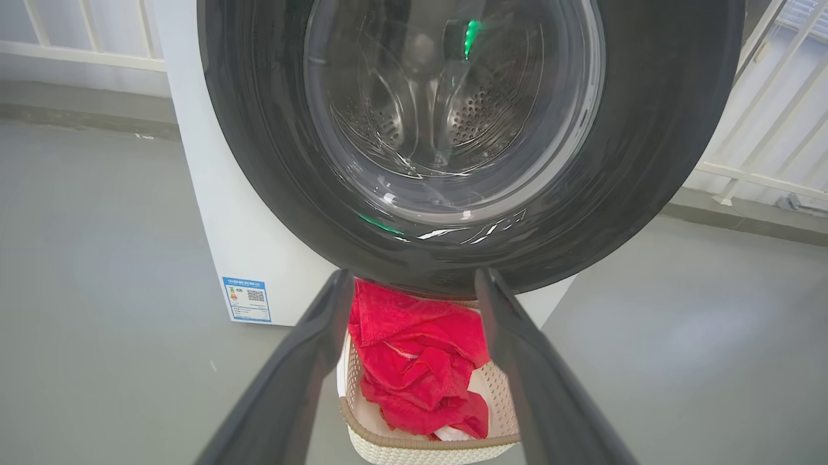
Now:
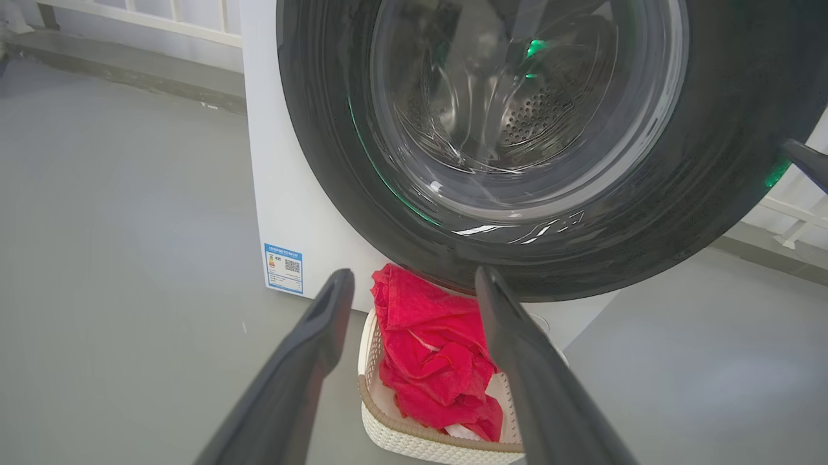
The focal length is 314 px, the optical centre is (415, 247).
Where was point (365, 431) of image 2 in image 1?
[355, 450]
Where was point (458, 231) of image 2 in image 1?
[419, 236]
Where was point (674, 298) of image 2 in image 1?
[631, 267]
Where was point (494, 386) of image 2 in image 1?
[476, 382]
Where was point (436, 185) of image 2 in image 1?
[389, 196]
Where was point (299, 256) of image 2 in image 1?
[261, 284]
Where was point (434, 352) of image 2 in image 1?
[412, 359]
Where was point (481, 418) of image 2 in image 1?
[467, 416]
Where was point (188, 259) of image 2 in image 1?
[142, 305]
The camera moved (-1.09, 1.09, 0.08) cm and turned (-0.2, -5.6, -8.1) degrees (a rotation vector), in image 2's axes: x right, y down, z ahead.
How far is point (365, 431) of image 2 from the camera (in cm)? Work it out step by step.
Match in image 1: (355, 450)
Lens distortion: small
Corrected for the turn = (355, 450) rotated by (0.2, 5.6, 8.1) degrees = (359, 437)
Shift in x = 359 - 365 = -6 px, too small to triangulate
Depth by eye ≈ 47.2 cm
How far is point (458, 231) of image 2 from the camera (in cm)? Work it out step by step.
Match in image 1: (419, 236)
Lens distortion: small
Corrected for the turn = (419, 236) rotated by (0.2, 5.6, 8.1) degrees = (451, 238)
Shift in x = 451 - 458 = -7 px, too small to triangulate
Depth by eye ≈ 44.2 cm
